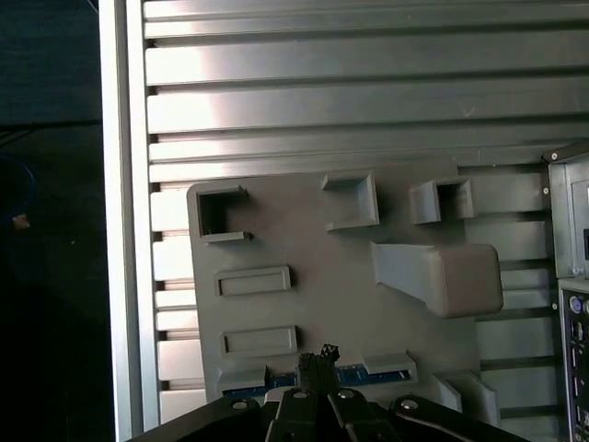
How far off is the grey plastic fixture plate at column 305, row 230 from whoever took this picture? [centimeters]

28.7 centimeters from the camera.

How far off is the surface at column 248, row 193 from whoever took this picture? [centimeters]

28.8 centimeters from the camera.

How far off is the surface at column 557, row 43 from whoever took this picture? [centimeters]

30.0 centimeters from the camera.

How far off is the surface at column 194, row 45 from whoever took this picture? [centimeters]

29.8 centimeters from the camera.

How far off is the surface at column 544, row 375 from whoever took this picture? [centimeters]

29.2 centimeters from the camera.

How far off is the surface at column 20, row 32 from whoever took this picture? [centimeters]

115.7 centimeters from the camera.

